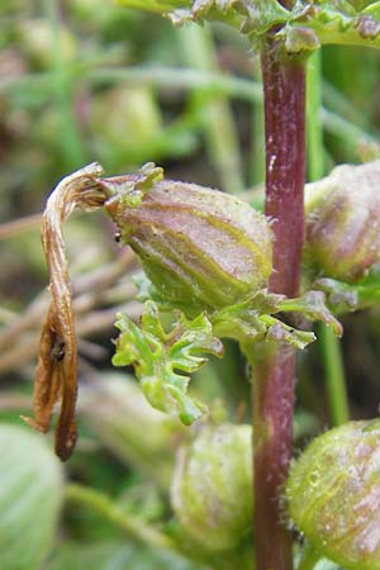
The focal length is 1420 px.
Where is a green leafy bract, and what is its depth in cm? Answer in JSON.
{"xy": [166, 357], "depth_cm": 8.8}
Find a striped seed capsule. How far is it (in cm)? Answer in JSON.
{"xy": [193, 240], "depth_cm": 9.3}
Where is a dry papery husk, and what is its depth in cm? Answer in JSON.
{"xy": [62, 312], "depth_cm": 8.8}
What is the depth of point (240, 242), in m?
0.094
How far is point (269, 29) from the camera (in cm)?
9.2
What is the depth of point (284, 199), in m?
0.097
